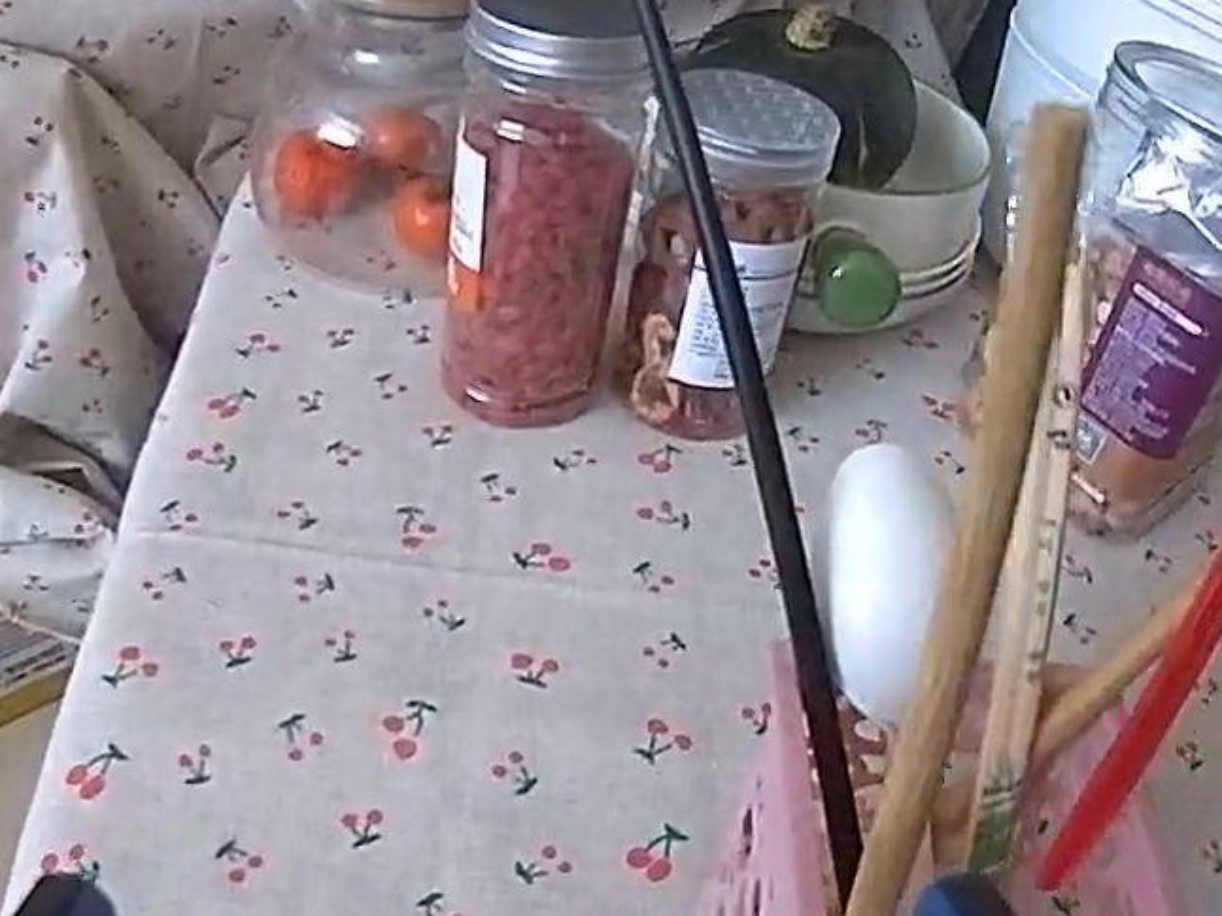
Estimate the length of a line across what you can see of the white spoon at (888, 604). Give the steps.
Physical span ≈ 5.3 cm
Opposite edges: (888, 442), (888, 726)
Apparent span = 726 - 442 = 284 px
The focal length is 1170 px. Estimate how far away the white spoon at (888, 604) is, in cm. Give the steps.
Depth = focal length × physical span / apparent span = 1170 × 5.3 / 284 = 21.8 cm
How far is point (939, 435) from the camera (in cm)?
42.4
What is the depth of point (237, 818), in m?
0.291
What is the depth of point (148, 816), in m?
0.288
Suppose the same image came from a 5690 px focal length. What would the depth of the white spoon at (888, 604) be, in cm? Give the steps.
Depth = focal length × physical span / apparent span = 5690 × 5.3 / 284 = 106.2 cm
